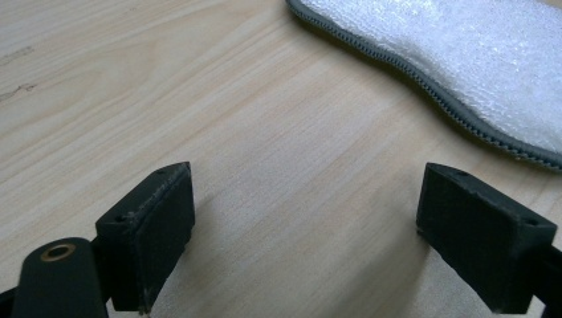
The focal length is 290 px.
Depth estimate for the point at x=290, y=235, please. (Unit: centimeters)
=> Depth: 10.3 centimeters.
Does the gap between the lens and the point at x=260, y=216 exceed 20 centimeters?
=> Nope
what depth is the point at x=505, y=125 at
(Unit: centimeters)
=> Somewhere near 11.3 centimeters.
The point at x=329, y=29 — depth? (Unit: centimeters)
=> The camera is 14.2 centimeters from the point at x=329, y=29.
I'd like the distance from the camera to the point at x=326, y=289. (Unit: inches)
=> Approximately 3.7 inches.
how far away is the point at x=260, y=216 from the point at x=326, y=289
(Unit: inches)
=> It comes to 1.3 inches.
